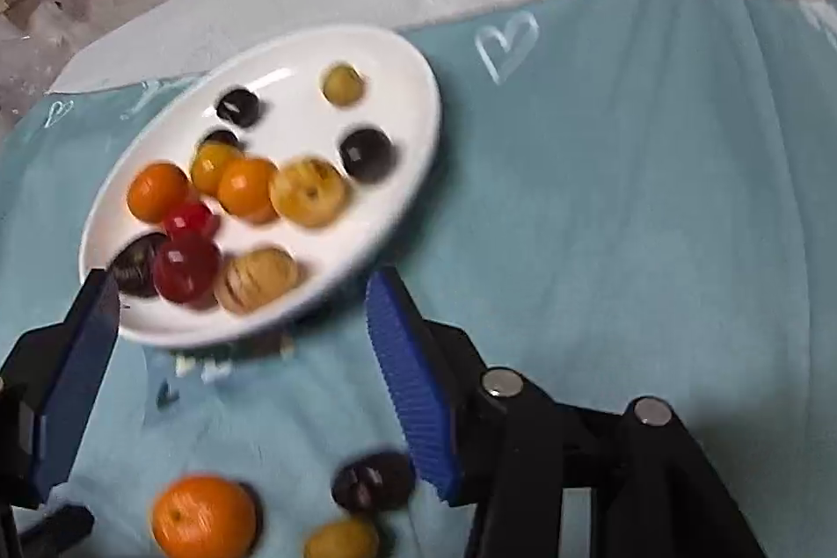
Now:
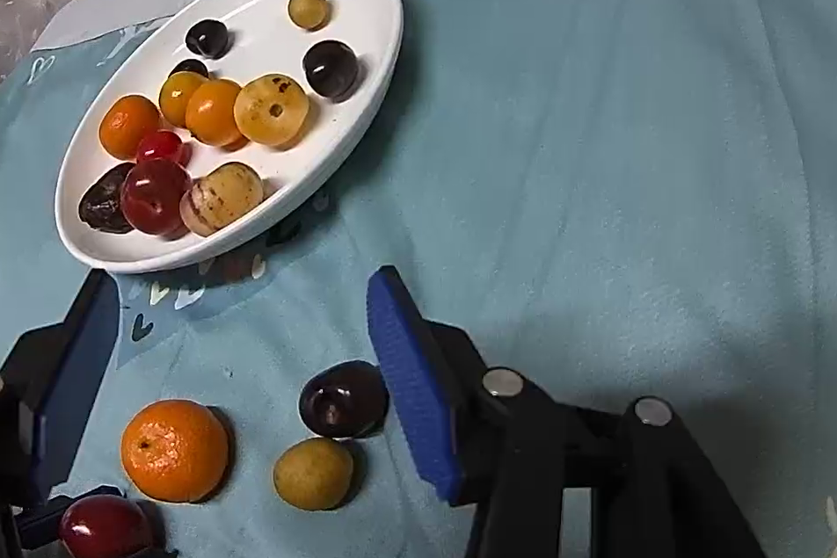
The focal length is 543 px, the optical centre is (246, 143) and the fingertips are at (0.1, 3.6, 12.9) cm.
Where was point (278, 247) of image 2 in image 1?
[307, 326]
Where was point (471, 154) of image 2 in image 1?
[503, 250]
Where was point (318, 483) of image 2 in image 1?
[345, 555]
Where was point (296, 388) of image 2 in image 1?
[326, 467]
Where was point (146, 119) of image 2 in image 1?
[175, 188]
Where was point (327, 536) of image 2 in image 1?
out of view
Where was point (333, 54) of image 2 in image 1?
[369, 141]
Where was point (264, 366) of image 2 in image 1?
[293, 444]
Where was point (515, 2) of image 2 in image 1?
[550, 95]
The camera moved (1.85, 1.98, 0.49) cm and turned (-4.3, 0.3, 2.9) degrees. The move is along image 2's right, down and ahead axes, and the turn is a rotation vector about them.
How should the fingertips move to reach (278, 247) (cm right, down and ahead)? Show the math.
Same point in image 1: (307, 326)
Lens distortion: too large to triangulate
Depth by eye ≈ 25.8 cm
Right of the camera = (x - centre x) · depth / focal length = (278 - 246) · 25.8 / 543 = 1.5 cm
Down from the camera = (y - centre y) · depth / focal length = (247 - 143) · 25.8 / 543 = 4.9 cm
From the fingertips = (right, down, depth) - fingertips = (1.5, 4.9, 25.8) - (0.1, 3.6, 12.9) = (1.4, 1.3, 12.9) cm
Would the fingertips close on that exact spot? no
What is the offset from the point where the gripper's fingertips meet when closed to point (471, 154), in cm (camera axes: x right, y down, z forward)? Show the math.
Same point in image 1: (503, 250)
Lens distortion: too large to triangulate
Depth by eye ≈ 21.2 cm
Right of the camera ≈ 9.4 cm
Down from the camera ≈ 0.5 cm
From the fingertips = (right, down, depth) - fingertips = (9.4, 0.5, 21.2) - (0.1, 3.6, 12.9) = (9.3, -3.1, 8.3) cm
Would the fingertips close on that exact spot? no
